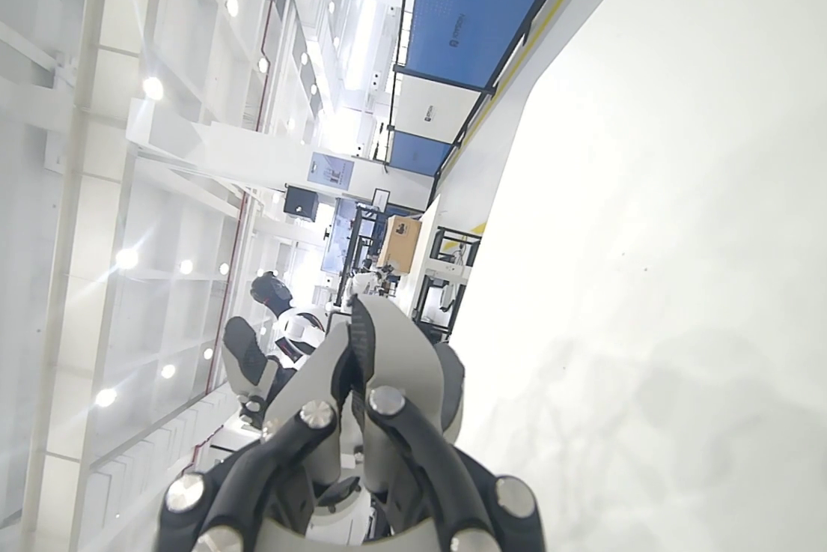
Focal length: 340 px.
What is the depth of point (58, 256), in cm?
260.6
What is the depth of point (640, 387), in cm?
19.2
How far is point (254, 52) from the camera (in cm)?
414.9
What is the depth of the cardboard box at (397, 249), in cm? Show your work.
True size ≈ 28.3 cm
Opposite edges: (393, 268), (406, 217)
Apparent size = √((406 − 393)² + (268 − 217)²) = 53 px
Depth = focal length × true size ÷ apparent size = 340 × 28.3 ÷ 53 = 181.5 cm
